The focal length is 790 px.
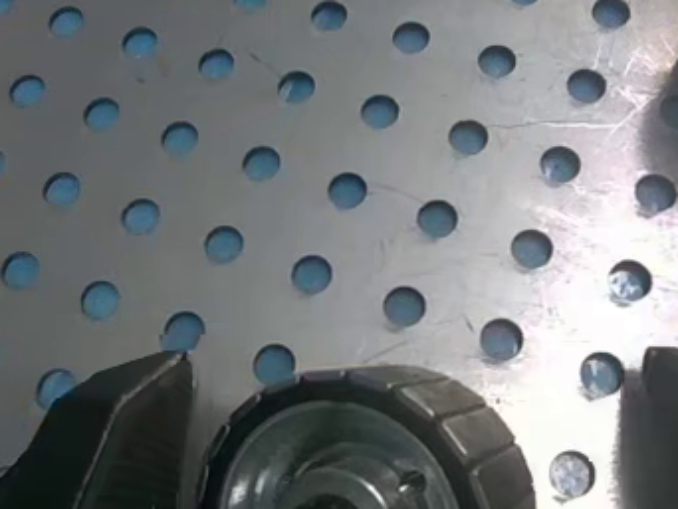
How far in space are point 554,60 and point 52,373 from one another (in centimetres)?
9.2

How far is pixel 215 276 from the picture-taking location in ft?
0.384

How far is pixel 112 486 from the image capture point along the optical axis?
75 mm

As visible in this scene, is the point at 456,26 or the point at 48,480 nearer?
the point at 48,480

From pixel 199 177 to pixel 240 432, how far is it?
5.1cm

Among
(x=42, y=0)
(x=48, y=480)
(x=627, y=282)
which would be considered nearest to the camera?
(x=48, y=480)

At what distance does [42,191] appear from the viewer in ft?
0.411

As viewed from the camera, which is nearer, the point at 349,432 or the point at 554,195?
the point at 349,432

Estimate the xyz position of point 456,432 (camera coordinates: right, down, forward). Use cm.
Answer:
(1.3, 1.9, 8.1)

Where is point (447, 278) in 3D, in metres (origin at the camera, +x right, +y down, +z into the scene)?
(0.016, 0.004, 0.114)

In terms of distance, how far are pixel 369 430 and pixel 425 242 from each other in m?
0.041

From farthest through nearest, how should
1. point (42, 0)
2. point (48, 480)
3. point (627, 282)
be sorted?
point (42, 0), point (627, 282), point (48, 480)

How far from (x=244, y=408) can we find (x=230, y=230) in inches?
1.57

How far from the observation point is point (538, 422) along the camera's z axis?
0.105 m

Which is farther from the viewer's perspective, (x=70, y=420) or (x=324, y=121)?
(x=324, y=121)

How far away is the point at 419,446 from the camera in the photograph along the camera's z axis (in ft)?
0.262

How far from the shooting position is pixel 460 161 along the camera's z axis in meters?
0.121

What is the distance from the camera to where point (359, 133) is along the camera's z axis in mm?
124

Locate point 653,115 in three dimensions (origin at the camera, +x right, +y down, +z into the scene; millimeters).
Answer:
(49, -21, 121)

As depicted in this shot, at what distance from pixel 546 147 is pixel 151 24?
0.229 feet

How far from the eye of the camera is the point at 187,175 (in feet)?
0.407

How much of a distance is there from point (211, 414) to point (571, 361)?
0.170 feet

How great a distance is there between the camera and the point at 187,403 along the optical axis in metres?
0.103
